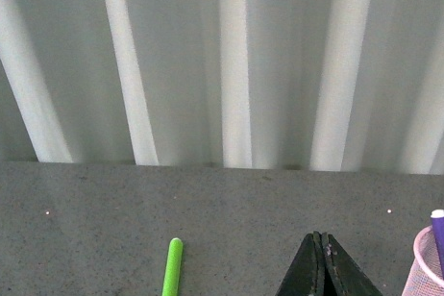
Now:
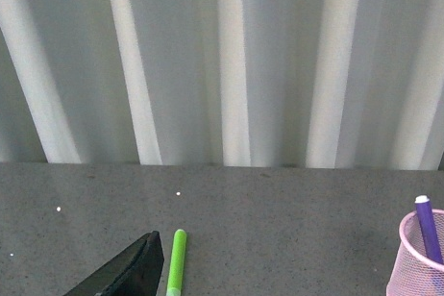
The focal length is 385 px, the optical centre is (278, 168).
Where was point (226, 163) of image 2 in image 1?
[226, 165]
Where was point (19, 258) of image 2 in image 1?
[3, 267]
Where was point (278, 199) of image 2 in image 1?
[280, 204]
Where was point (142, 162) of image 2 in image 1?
[138, 163]
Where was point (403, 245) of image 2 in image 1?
[417, 264]
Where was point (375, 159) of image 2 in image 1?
[383, 161]
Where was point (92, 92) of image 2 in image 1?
[85, 88]
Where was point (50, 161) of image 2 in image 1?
[40, 160]
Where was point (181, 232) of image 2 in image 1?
[176, 240]
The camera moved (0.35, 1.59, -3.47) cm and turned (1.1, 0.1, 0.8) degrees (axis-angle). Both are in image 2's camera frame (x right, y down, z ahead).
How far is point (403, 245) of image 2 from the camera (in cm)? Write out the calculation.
Match in image 1: (417, 264)
Lens distortion: small
With the camera's turn undone = (417, 264) rotated by (-1.1, -0.1, -0.8) degrees = (418, 270)
Shift in y = 270 − 245 = 25 px
Pixels from centre = 270 − 168 = 102 px
Depth = (focal length × move down − pixels from centre × move ahead) ÷ shift = (385 × 1.59 − 102 × (-3.47)) ÷ 25 = (612.15 − (-353.94)) ÷ 25 = 966.09 ÷ 25 = 38.6 cm
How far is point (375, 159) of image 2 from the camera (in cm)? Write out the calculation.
Match in image 1: (383, 161)
Lens distortion: small
With the camera's turn undone = (383, 161) rotated by (-1.1, -0.1, -0.8) degrees = (382, 167)
Shift in y = 167 − 159 = 8 px, too small to triangulate
Depth ≈ 71.1 cm
